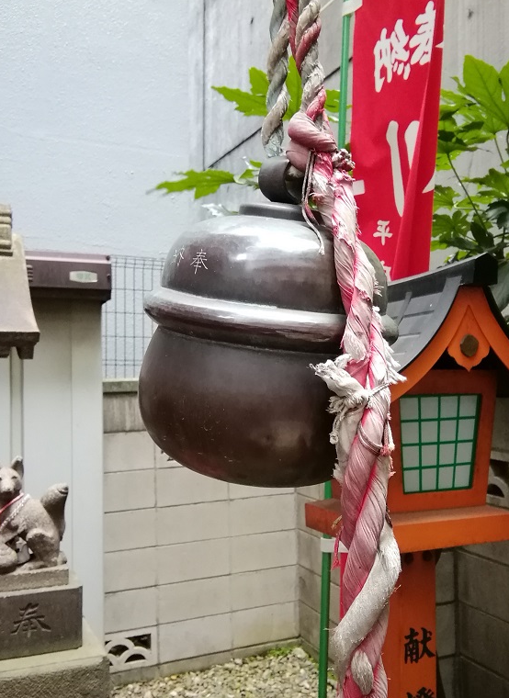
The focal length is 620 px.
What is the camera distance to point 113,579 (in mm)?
3883

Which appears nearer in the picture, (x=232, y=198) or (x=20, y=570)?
(x=20, y=570)

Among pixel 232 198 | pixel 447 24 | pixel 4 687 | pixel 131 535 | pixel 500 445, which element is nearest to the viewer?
pixel 4 687

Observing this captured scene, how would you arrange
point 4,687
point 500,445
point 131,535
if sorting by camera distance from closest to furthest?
point 4,687, point 500,445, point 131,535

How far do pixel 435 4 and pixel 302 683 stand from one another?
3735 millimetres

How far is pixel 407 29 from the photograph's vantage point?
6.57 feet

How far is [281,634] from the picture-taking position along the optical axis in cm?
432

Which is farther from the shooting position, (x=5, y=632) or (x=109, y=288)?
(x=109, y=288)

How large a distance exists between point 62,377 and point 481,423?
2.16 meters

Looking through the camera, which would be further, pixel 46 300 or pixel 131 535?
pixel 131 535

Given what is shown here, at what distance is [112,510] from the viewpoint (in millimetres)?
3902

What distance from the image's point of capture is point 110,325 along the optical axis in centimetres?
504

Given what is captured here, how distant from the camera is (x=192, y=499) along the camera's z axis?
4.09 m

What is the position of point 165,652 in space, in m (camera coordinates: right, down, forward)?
(-0.56, 1.93, 4.00)

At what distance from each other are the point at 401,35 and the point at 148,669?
3788 mm

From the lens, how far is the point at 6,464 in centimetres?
310

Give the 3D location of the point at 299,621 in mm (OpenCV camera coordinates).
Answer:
(317, 1894, 4353)

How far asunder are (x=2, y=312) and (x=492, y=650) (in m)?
2.46

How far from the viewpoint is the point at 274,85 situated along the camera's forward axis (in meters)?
0.61

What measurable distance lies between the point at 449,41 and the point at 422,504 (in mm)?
2431

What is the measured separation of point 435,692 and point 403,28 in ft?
6.95

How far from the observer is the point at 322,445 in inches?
21.0

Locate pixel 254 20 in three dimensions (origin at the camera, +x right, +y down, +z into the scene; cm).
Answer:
(0, -286, 536)
